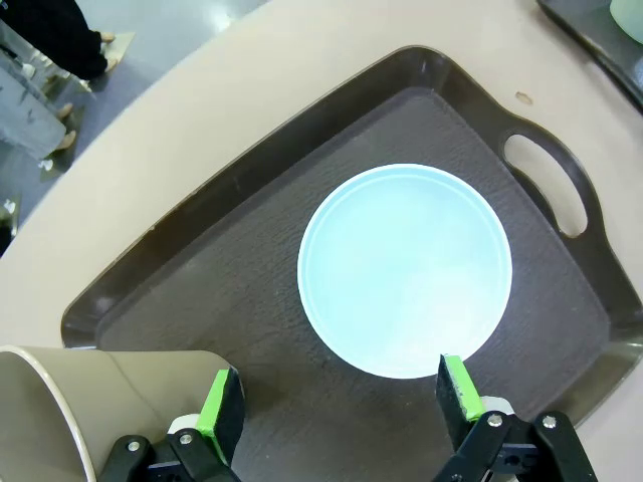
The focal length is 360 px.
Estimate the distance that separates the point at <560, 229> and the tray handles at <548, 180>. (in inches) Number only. 1.6
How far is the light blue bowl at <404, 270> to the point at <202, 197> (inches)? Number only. 6.0
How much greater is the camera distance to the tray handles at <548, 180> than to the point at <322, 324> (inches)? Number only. 1.9
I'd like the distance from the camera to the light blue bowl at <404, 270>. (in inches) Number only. 7.4
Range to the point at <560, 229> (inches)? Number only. 8.7
